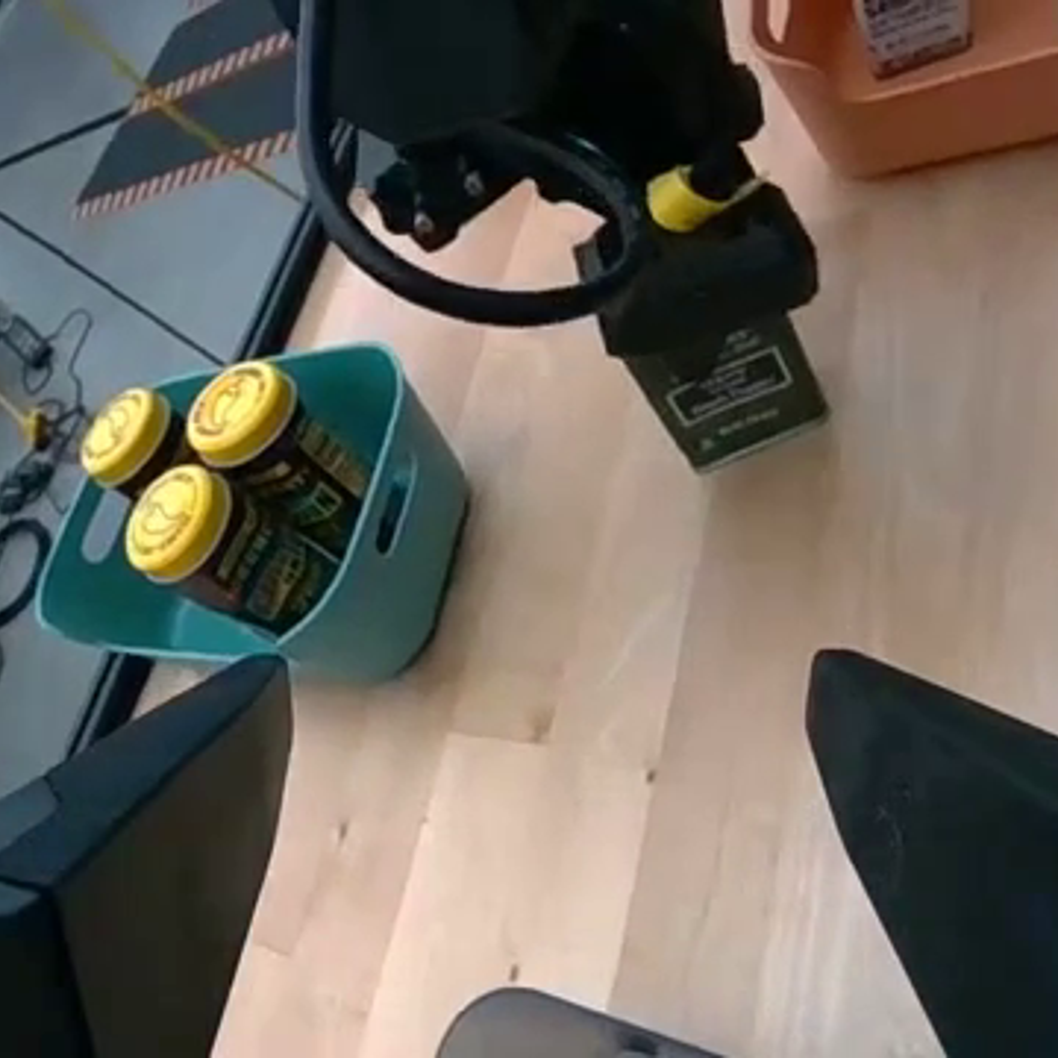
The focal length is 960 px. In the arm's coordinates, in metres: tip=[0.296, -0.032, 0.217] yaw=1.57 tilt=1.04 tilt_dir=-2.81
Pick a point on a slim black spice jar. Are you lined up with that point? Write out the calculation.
Slim black spice jar: pixel (721, 348)
Where the gripper would land if lowered straight down: (865, 997)
Offset right in the image ≈ 0.009 m (measured in the arm's xy plane; from this camera angle, the point appears left of the landing spot)
Offset up in the image ≈ 0.199 m
Image right, in the arm's axes = (cos(yaw), sin(yaw)) = (cos(1.57), sin(1.57)) = (0.001, 1.000)
Image up, in the arm's axes = (-sin(yaw), cos(yaw)) = (-1.000, 0.001)
Move = offset right · image right + offset up · image up = 0.009 · (0.001, 1.000) + 0.199 · (-1.000, 0.001) = (-0.199, 0.009) m
Goal = tip + move = (0.296, -0.032) + (-0.199, 0.009) = (0.097, -0.023) m
Distance to move = √((-0.199)² + 0.009²) = 0.199 m
Lined up (within 0.02 m)? 0.199 ≥ 0.02, so no
